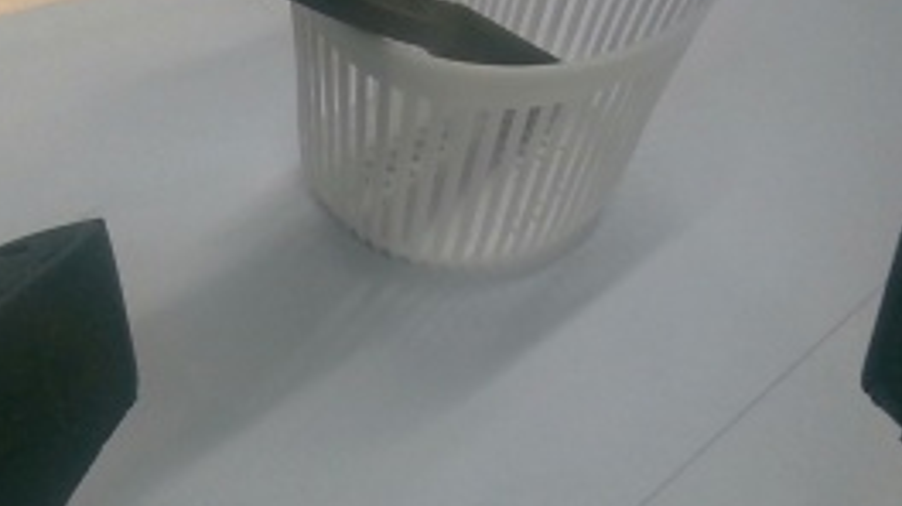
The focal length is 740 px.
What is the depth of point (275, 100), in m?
0.296
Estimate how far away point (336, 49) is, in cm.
19.6
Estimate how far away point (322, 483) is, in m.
0.213
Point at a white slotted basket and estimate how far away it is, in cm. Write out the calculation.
Position in the image: (462, 155)
Opposite edges: (298, 85), (664, 85)
Size in pixels = 664 - 298 = 366 px
Physical size ~ 11.1 cm
Distance from the camera = focal length * physical size / size in pixels = 740 * 11.1 / 366 = 22.4 cm
